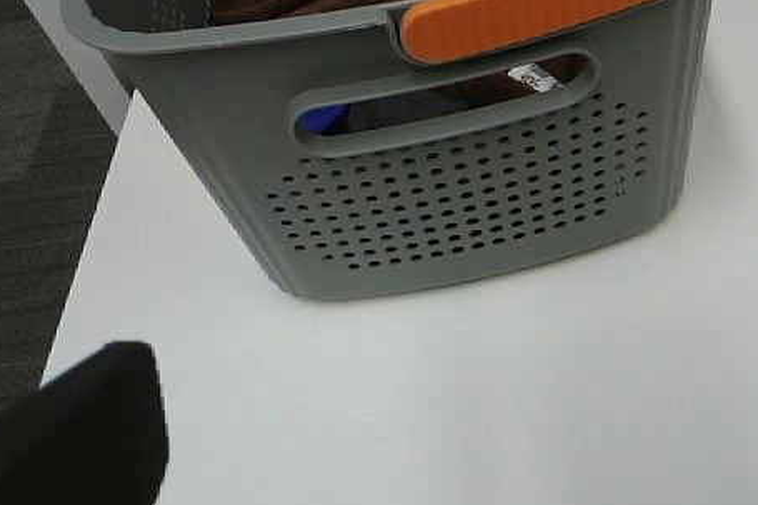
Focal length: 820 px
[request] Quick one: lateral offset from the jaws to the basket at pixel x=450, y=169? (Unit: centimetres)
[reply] left 0.9
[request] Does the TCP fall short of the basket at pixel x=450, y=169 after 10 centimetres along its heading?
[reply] yes
